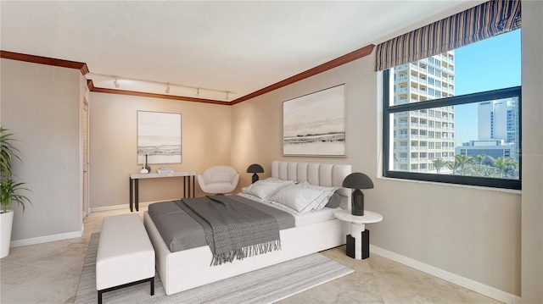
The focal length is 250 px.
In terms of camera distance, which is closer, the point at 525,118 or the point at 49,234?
the point at 525,118

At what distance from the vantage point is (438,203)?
2541mm

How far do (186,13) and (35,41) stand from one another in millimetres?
2068

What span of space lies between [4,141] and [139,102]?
254cm

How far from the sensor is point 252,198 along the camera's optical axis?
150 inches

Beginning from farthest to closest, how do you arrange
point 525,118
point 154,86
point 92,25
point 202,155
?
point 202,155, point 154,86, point 92,25, point 525,118

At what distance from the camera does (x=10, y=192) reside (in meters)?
3.19

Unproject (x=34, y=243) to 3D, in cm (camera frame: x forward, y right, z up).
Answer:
(344, -324, -125)

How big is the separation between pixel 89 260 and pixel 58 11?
2.61 meters

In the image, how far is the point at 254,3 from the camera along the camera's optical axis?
2225mm

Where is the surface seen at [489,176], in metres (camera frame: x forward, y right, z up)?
(2.27, 1.97, -0.22)

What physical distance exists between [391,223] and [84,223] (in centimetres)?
484

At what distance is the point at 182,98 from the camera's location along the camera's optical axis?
6004mm

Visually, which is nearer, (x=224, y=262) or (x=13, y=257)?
(x=224, y=262)

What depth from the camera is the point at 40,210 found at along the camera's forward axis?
11.4ft

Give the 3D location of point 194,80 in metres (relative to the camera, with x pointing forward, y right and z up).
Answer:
(4.58, -1.40, 1.31)

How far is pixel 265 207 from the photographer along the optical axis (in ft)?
10.6

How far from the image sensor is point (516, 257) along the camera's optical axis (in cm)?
204

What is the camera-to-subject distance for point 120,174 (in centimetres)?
538

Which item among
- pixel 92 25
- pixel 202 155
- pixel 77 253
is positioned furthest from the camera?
pixel 202 155

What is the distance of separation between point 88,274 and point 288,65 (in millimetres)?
3562

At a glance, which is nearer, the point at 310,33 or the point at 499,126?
the point at 499,126

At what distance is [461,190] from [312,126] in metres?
2.16
